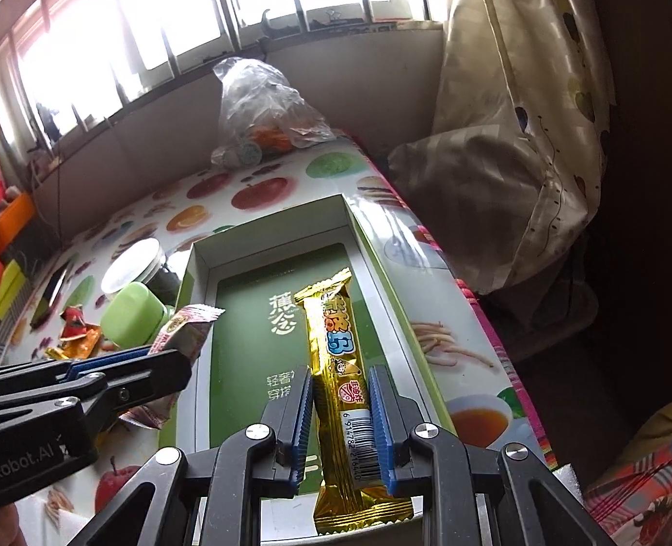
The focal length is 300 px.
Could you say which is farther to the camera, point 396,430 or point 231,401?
point 231,401

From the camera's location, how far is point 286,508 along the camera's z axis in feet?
0.381

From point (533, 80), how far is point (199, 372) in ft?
1.940

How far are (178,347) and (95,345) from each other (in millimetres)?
226

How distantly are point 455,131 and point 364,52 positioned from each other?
0.257m

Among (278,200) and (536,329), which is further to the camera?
(536,329)

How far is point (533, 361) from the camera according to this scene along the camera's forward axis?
55.5 centimetres

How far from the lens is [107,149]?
1.659 ft

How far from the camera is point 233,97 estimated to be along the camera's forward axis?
0.409 meters

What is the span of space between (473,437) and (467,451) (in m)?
0.078

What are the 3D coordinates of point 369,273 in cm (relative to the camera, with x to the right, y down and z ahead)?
(2.6, 0.0, 22.7)

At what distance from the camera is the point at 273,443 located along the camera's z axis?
73 millimetres

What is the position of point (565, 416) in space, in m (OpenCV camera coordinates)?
(0.498, 0.298, 0.446)

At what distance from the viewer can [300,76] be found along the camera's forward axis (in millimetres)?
520

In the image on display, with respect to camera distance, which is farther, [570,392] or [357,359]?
[570,392]

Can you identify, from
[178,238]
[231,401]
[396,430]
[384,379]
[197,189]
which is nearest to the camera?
[396,430]

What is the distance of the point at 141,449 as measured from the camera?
15.3 cm

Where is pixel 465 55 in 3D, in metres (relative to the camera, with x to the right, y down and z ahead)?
(0.263, -0.459, 0.454)

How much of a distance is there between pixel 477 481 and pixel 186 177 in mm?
711

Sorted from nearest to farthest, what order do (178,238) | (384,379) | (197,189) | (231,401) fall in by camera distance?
(384,379) → (231,401) → (178,238) → (197,189)

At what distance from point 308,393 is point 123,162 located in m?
0.722

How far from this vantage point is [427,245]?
0.802 feet

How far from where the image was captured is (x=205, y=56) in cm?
48.0
